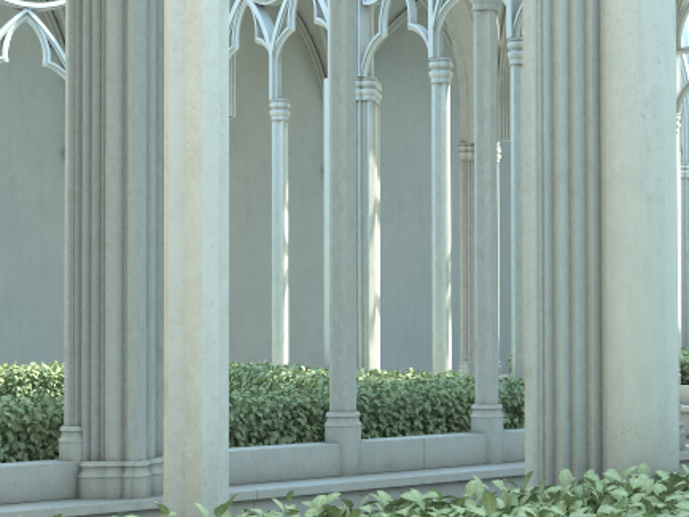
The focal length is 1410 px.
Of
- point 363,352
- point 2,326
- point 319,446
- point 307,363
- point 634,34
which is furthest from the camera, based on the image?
point 307,363

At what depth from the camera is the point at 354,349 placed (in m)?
10.1

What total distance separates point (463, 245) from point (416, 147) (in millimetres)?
5054

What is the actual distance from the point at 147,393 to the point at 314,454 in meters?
1.37

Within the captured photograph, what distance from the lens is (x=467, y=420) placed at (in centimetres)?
1096

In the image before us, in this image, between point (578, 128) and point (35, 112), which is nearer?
point (578, 128)

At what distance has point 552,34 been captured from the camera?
514 cm

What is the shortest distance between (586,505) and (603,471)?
623 mm

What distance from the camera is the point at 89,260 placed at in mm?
9043

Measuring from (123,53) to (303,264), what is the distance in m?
15.5

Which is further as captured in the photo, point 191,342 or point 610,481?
point 610,481

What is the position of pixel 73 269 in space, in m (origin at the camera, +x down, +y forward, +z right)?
(0.07, 9.05, -1.68)

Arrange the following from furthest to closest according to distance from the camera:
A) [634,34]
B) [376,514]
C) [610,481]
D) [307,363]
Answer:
[307,363]
[634,34]
[610,481]
[376,514]

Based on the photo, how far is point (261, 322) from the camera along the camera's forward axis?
24015 mm

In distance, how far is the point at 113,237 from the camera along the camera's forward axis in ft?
29.5

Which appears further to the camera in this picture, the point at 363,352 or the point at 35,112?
the point at 35,112

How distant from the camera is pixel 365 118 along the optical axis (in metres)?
15.4

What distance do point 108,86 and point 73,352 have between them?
167cm

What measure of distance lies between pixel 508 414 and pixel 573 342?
6284 millimetres

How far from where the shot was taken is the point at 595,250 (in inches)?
200

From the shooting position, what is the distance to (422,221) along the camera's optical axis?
25.8m

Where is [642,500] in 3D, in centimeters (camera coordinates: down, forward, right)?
(80, 459, 98)

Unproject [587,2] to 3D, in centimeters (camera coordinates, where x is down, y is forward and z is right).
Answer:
(-94, 513, 89)
